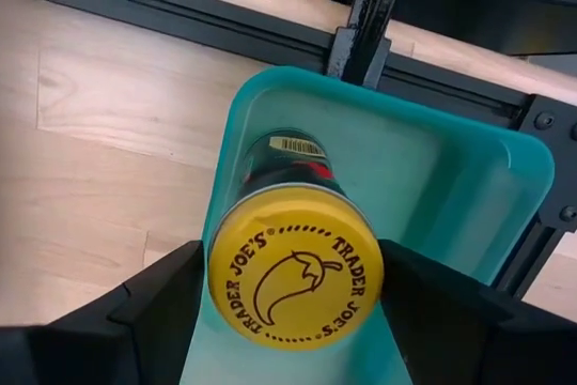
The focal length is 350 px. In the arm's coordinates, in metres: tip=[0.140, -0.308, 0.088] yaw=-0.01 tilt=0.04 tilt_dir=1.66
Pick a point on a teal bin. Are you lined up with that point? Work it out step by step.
Teal bin: at (425, 183)
Going straight down, the gripper lands at: (290, 253)
Gap right in the image ≈ 0.085 m
Gap up in the image ≈ -0.005 m (measured parallel to the ground, though from here the point appears above the landing spot)
Image right, in the arm's axes = (cos(yaw), sin(yaw)) = (cos(-0.01), sin(-0.01)) = (1.000, -0.010)
Image up, in the arm's axes = (-sin(yaw), cos(yaw)) = (0.010, 1.000)
Move = gap right * image right + gap up * image up = 0.085 * (1.000, -0.010) + (-0.005) * (0.010, 1.000) = (0.085, -0.006) m
Goal = tip + move = (0.140, -0.308) + (0.085, -0.006) = (0.225, -0.314) m
Length of the move = sqrt(0.085^2 + (-0.006)^2) = 0.085 m
Lined up (within 0.02 m)? 0.085 >= 0.02, so no
